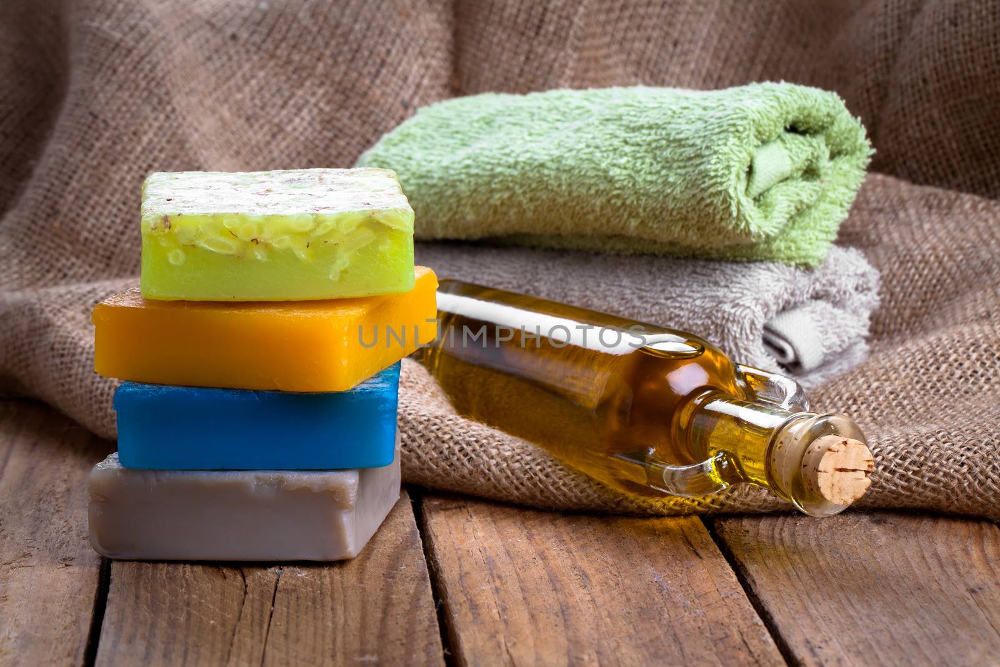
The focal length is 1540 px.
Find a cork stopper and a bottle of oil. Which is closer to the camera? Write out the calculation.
Cork stopper: pixel (838, 468), depth ≈ 38.6 cm
Bottle of oil: pixel (640, 400), depth ≈ 43.1 cm
Depths: 38.6 < 43.1
Closer to the camera: cork stopper
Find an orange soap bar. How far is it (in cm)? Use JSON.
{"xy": [263, 338], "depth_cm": 40.3}
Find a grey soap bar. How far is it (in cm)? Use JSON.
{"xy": [237, 512], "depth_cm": 41.8}
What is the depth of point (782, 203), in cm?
52.0
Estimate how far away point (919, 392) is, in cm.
49.4
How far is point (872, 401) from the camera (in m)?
0.49
